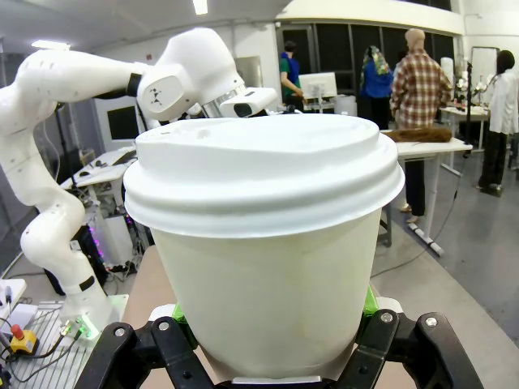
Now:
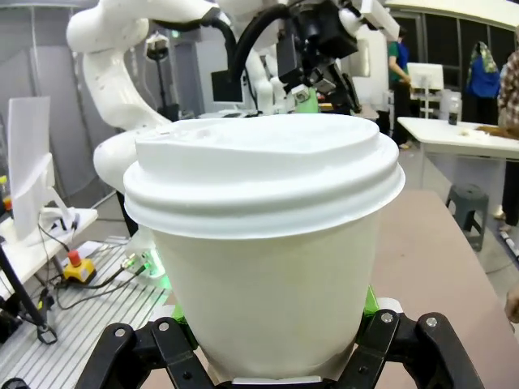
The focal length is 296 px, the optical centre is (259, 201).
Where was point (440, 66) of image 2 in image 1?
[333, 74]
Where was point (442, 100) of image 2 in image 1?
[336, 106]
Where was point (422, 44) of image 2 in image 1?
[314, 54]
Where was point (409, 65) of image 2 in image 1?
[300, 77]
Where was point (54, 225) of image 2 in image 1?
out of view
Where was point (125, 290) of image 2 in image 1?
[69, 354]
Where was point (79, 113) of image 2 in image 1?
out of view
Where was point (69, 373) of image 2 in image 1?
out of view
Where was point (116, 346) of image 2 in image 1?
on the gripper
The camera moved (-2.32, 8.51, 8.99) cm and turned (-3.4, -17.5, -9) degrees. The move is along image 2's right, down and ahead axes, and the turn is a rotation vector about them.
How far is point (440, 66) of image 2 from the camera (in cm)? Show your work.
Same point in image 1: (333, 74)
Lens distortion: too large to triangulate
Estimated depth ~ 388.0 cm
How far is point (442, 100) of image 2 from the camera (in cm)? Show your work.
Same point in image 1: (336, 106)
Lens distortion: too large to triangulate
Estimated depth ~ 389.1 cm
